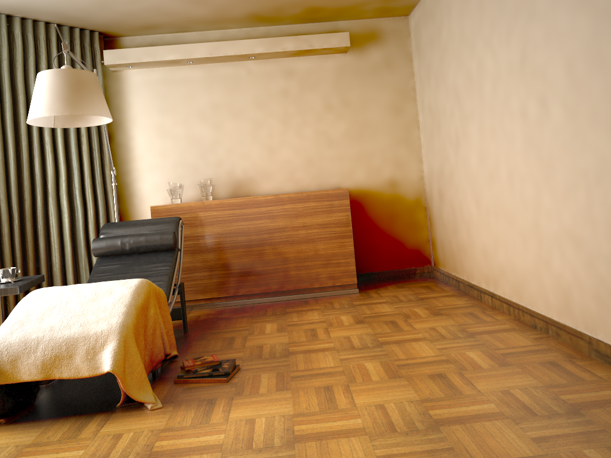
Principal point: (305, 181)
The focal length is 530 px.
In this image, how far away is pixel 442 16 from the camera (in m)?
4.09

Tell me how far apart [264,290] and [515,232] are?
7.02ft

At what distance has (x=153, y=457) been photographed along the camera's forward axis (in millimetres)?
1863

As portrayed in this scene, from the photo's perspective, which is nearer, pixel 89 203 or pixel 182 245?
pixel 182 245

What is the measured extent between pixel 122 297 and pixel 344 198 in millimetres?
2321

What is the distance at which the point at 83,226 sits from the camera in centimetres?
437

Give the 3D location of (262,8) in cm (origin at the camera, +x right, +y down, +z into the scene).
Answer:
(-36, -146, 444)

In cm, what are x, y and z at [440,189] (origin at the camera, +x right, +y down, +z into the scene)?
(116, 7, 452)

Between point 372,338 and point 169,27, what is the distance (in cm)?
324

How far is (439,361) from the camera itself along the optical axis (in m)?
2.58

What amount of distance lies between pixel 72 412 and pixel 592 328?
2.40m

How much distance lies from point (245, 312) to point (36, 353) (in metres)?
1.98

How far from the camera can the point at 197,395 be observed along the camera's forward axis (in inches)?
95.6

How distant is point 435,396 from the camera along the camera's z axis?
2.16 m

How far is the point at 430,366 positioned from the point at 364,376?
0.33 metres

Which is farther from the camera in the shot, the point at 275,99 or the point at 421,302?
the point at 275,99

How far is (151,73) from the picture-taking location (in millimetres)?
4868

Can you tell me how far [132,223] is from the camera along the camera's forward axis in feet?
12.6

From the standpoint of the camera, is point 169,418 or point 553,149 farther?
point 553,149

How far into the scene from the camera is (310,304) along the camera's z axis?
420 centimetres

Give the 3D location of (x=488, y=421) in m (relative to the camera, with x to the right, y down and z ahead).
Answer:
(0.66, 0.87, 1.90)

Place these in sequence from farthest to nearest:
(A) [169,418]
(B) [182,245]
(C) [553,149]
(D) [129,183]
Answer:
(D) [129,183], (B) [182,245], (C) [553,149], (A) [169,418]

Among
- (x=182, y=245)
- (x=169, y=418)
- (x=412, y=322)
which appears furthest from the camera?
(x=182, y=245)
